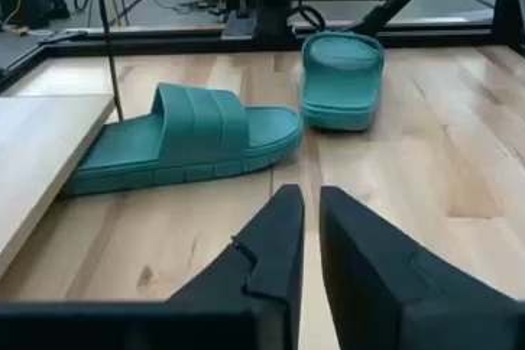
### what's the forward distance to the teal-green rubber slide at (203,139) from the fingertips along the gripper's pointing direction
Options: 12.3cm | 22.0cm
22.0cm

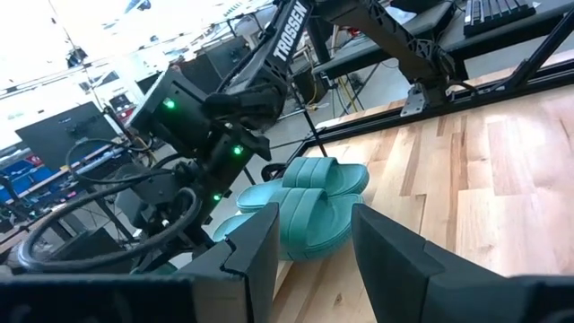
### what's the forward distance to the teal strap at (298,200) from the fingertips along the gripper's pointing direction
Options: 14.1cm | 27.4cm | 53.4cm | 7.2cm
27.4cm

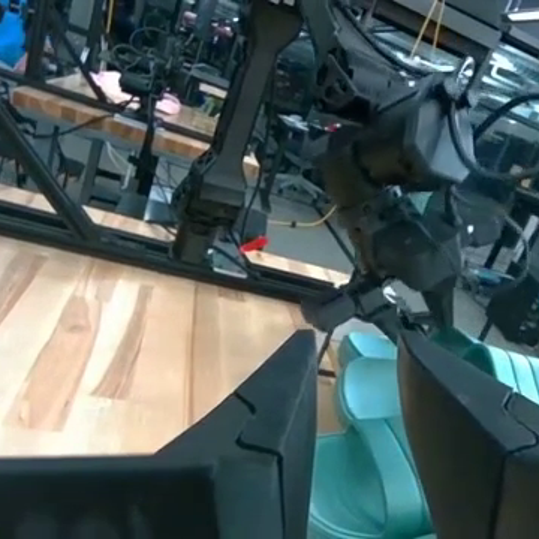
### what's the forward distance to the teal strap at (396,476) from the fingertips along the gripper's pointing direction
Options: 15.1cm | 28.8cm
15.1cm

